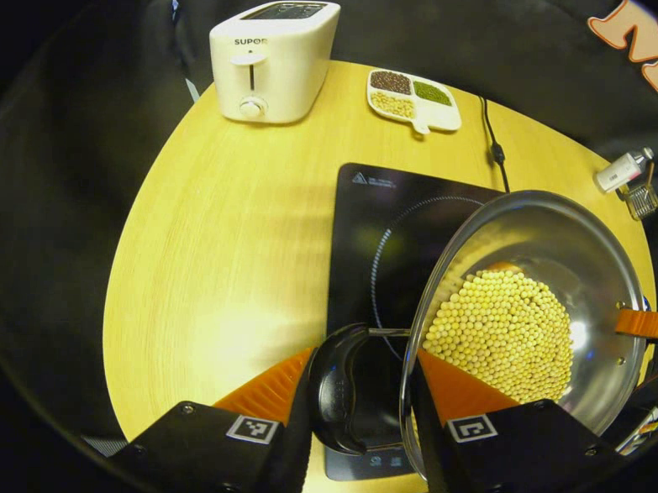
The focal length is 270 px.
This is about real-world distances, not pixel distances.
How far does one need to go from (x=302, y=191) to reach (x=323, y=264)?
3.78 inches

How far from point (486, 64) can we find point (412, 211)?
0.403 meters

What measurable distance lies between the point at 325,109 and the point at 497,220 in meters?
0.291

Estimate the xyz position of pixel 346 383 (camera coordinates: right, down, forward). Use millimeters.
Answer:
(6, 72, 110)

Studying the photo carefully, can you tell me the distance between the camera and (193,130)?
0.975 ft

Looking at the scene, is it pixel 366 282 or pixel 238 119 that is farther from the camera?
pixel 238 119

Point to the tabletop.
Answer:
(228, 225)

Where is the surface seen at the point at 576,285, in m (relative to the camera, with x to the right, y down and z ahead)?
(0.245, 0.047, 0.182)

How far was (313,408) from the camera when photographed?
0.328 feet

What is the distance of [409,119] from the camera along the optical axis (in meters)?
0.329

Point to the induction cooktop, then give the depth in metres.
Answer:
(380, 217), 0.238 metres

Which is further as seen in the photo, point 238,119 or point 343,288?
point 238,119

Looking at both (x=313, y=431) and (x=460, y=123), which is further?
(x=460, y=123)

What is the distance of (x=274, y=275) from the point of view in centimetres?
24.7

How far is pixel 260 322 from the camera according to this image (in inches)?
8.98

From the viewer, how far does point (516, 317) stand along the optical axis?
0.187 meters

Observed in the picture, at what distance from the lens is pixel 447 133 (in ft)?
1.139

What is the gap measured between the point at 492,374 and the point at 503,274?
103mm

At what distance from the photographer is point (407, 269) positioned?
0.223 metres
